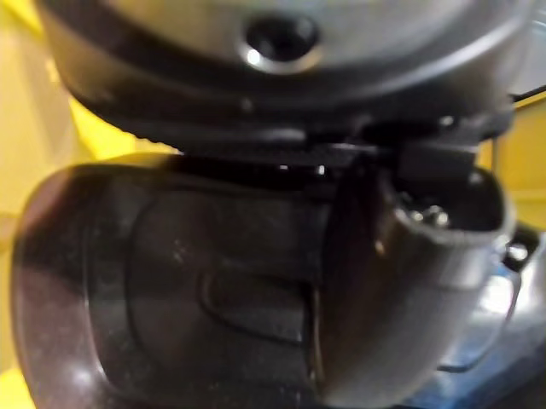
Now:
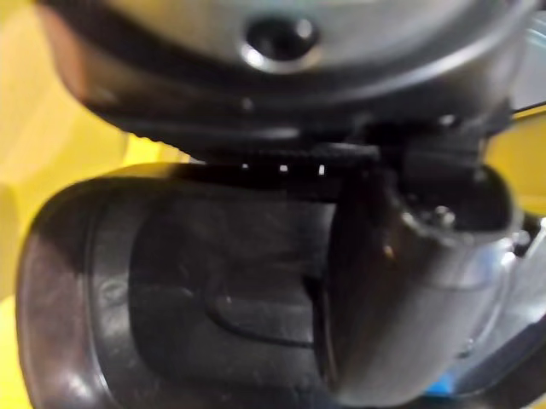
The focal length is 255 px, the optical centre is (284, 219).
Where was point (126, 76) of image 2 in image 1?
on the gripper
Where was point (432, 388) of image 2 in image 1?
out of view
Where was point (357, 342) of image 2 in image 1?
on the gripper
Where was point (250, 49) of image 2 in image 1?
moved
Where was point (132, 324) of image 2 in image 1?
moved
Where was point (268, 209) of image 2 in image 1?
moved
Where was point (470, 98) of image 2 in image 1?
on the gripper
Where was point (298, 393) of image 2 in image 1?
moved
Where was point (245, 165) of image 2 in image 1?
moved
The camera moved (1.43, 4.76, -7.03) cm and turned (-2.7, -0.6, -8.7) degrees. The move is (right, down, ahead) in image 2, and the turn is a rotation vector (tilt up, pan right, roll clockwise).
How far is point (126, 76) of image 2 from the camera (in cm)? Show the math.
Match in image 1: it moves with the camera, so can't triangulate
Depth ≈ 4.0 cm
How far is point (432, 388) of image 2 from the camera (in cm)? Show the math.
Match in image 1: out of view, so can't triangulate
Depth ≈ 13.0 cm
